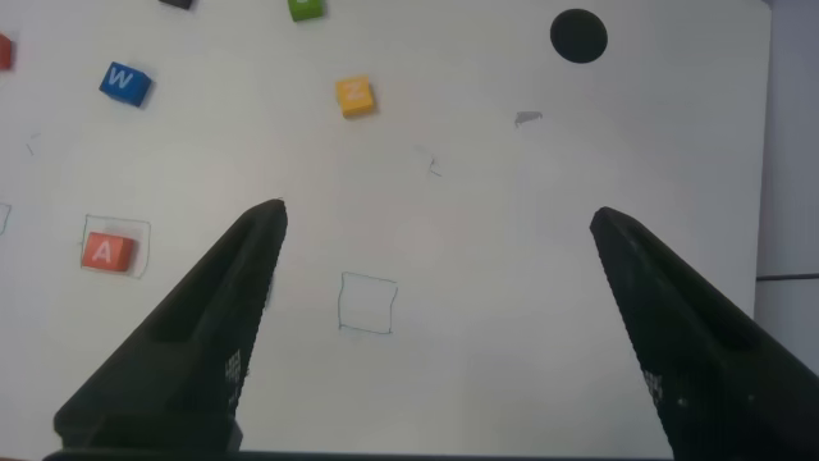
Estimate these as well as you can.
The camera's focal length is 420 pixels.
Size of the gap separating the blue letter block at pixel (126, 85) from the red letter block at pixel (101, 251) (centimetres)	11.9 centimetres
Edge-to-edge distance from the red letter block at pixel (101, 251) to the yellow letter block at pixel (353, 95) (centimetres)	21.4 centimetres
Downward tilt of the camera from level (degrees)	81°
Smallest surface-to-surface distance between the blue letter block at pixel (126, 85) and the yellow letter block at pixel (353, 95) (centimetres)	17.1 centimetres
